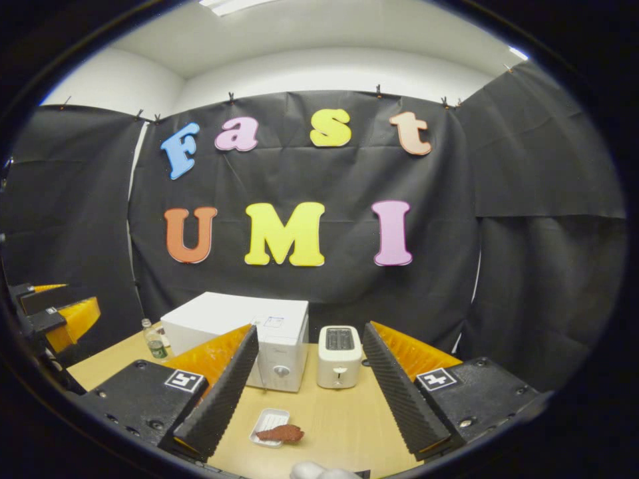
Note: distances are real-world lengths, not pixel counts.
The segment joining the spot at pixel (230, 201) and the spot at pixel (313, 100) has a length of 28.9 inches.
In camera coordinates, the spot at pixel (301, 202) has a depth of 35.2 inches.
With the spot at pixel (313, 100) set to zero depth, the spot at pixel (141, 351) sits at -14.7 inches.
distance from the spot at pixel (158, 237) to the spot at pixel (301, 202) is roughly 30.6 inches
